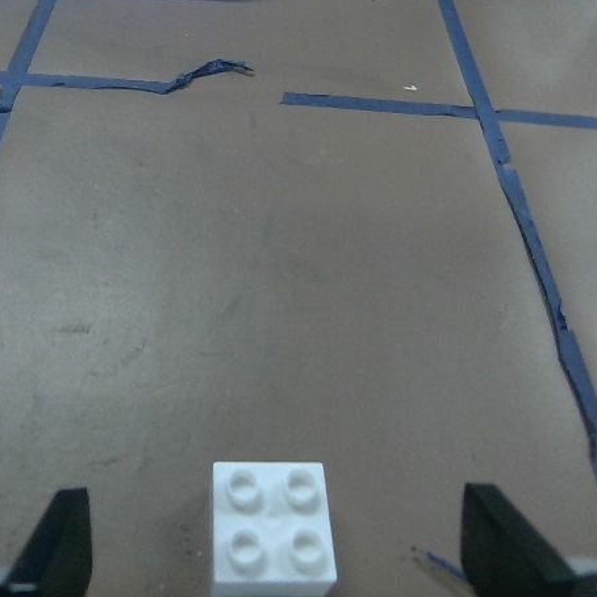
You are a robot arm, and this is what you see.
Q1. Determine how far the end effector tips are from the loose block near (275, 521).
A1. Roughly 0.7 cm.

